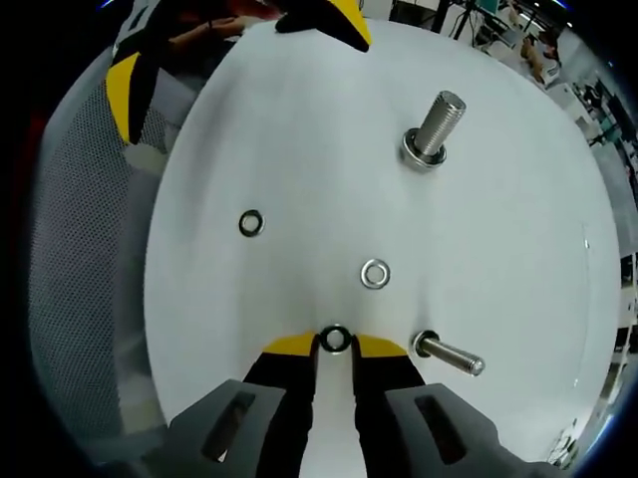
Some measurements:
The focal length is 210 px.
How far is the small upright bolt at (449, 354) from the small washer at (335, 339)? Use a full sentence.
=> In the real scene, the small upright bolt at (449, 354) and the small washer at (335, 339) are separated by 6.9 cm, point to point.
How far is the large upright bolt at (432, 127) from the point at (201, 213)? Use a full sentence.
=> In the real scene, the large upright bolt at (432, 127) and the point at (201, 213) are separated by 17.5 cm, point to point.
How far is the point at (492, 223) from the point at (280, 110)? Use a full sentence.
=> In the real scene, the point at (492, 223) and the point at (280, 110) are separated by 21.5 cm, point to point.
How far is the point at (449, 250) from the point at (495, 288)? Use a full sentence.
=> In the real scene, the point at (449, 250) and the point at (495, 288) are separated by 5.8 cm, point to point.
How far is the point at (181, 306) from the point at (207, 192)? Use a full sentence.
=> In the real scene, the point at (181, 306) and the point at (207, 192) are separated by 9.1 cm, point to point.
